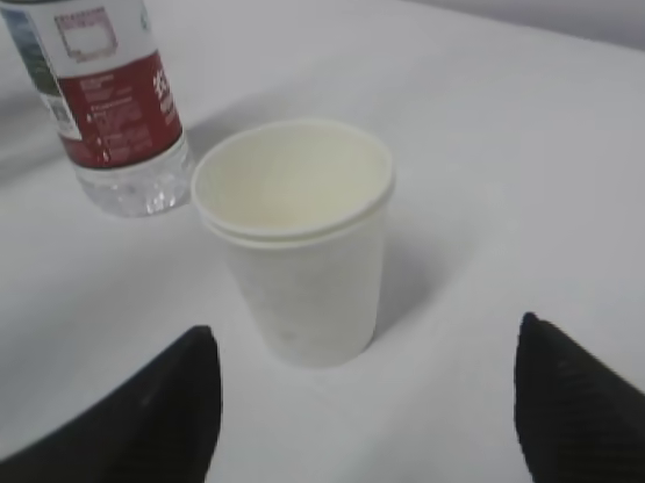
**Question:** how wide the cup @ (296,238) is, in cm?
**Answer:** approx. 6.8 centimeters

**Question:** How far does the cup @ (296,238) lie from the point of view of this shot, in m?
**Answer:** approx. 0.192 meters

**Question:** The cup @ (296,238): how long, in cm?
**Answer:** approx. 9.7 centimeters

